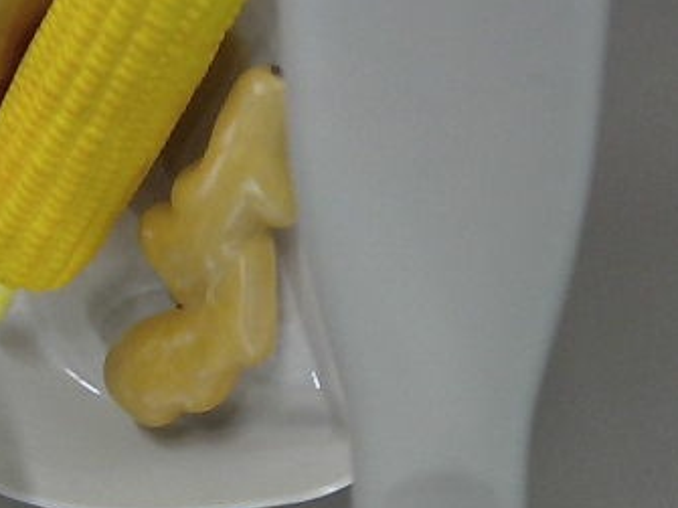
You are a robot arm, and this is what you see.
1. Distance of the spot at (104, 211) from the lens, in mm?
approximately 314 mm
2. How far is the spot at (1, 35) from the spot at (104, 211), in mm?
approximately 64 mm
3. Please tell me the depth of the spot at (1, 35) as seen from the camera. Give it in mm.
approximately 302 mm
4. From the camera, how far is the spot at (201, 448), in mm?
approximately 359 mm
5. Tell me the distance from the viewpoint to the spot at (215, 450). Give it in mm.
approximately 358 mm
